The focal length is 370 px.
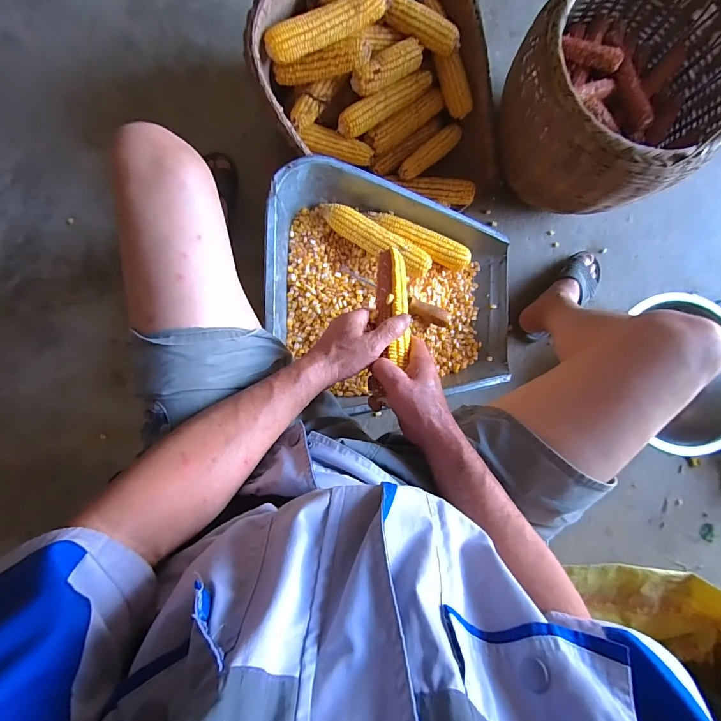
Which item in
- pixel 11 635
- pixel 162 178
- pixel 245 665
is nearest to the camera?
pixel 245 665

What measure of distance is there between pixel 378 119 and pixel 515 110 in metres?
0.261

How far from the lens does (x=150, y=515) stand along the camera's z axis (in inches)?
11.23

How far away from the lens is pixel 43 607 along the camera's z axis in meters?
0.191

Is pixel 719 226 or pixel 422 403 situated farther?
pixel 719 226

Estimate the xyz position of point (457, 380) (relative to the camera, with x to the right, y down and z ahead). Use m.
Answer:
(0.193, 0.040, 0.740)

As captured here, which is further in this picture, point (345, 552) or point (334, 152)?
point (334, 152)

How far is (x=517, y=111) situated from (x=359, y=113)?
297mm

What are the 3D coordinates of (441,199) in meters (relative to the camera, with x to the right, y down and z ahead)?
(0.182, -0.361, 0.835)

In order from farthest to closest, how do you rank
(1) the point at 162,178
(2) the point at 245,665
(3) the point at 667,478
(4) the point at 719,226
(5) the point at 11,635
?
(4) the point at 719,226 > (3) the point at 667,478 > (1) the point at 162,178 > (5) the point at 11,635 > (2) the point at 245,665

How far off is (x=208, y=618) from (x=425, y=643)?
0.113m

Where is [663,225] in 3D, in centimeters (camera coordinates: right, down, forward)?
(77.3, -34.5, 95.1)

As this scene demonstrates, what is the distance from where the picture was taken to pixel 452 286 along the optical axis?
2.486ft

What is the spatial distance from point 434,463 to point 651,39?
3.364 ft

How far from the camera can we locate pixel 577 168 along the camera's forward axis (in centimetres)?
66.4

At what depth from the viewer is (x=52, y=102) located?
2.421 ft

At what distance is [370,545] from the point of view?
21.6 cm

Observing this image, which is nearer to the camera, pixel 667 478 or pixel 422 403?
pixel 422 403

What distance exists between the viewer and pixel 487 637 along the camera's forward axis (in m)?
0.236

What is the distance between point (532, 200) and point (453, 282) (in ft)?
0.862

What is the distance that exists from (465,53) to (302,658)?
38.03 inches

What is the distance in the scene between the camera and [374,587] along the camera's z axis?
0.668 feet

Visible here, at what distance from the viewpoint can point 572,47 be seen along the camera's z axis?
70.5cm
